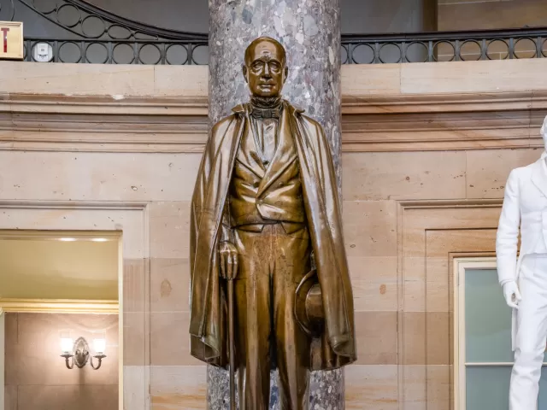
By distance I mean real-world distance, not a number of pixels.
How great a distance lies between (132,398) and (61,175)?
1749 millimetres

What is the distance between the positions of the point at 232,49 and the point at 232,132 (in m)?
2.14

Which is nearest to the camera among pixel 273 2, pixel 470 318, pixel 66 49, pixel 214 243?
pixel 214 243

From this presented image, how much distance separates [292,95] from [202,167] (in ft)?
6.35

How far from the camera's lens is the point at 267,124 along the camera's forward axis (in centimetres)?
529

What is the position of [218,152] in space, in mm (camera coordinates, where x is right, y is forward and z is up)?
(-252, 5227, 241)

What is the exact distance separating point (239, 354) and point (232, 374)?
10 cm

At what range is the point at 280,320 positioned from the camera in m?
5.07

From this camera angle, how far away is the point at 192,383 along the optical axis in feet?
27.7

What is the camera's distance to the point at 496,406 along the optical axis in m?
8.39

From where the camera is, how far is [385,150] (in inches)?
340

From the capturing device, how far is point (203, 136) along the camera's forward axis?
28.3ft

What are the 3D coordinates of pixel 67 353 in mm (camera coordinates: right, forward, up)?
(-2087, 11539, -1499)

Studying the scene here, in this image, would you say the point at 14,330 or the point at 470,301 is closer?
the point at 470,301

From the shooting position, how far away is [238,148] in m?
5.23

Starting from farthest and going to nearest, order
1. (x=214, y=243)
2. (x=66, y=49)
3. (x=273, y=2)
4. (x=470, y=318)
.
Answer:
(x=66, y=49) → (x=470, y=318) → (x=273, y=2) → (x=214, y=243)

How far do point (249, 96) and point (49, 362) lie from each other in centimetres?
536

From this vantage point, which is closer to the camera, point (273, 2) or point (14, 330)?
point (273, 2)

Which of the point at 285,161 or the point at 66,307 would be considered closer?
the point at 285,161

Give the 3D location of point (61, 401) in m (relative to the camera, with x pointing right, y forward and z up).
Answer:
(-2.16, 11.60, -2.00)

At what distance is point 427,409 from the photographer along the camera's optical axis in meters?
8.44

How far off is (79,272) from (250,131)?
246 inches

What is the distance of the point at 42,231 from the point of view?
28.2ft
